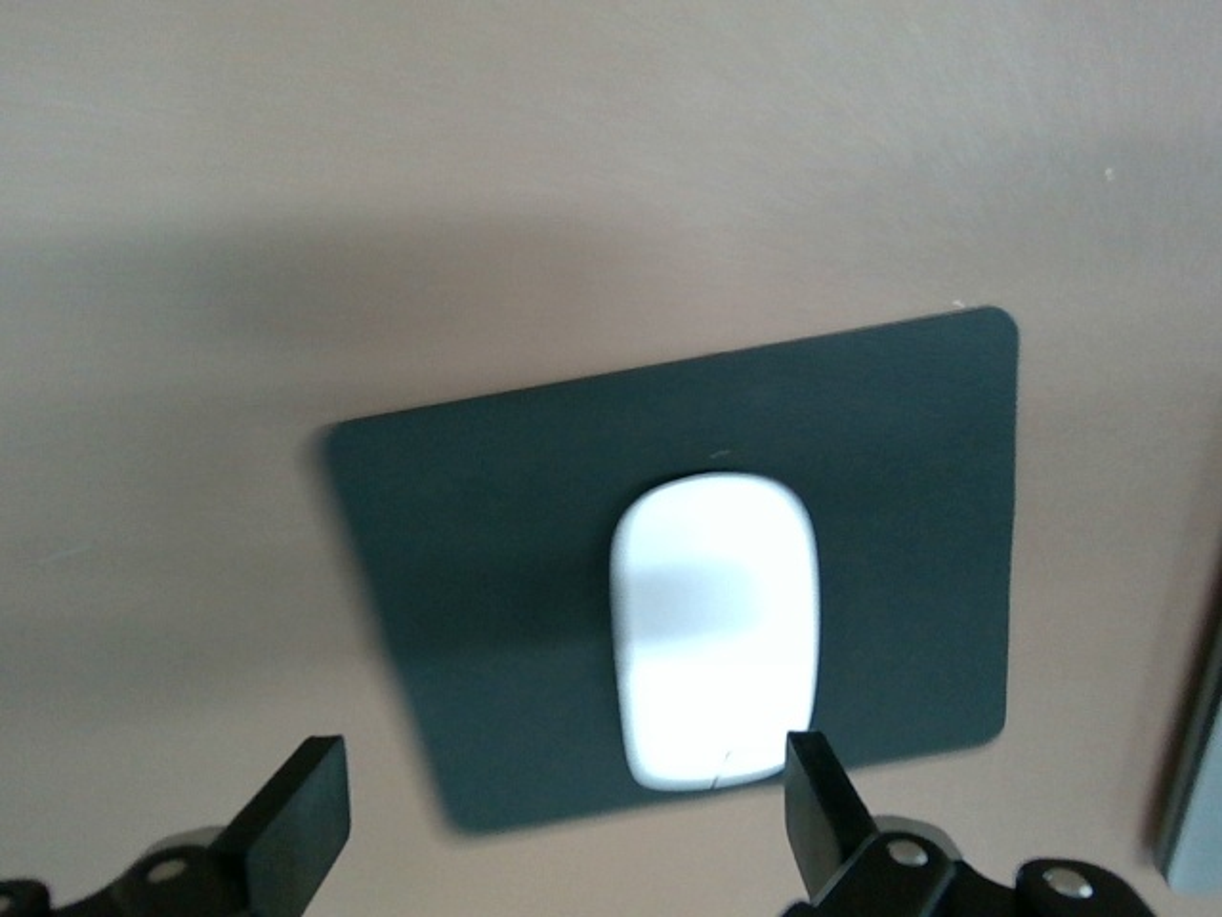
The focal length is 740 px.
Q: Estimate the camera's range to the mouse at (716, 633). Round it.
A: 22 cm
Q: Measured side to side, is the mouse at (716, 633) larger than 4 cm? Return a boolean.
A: True
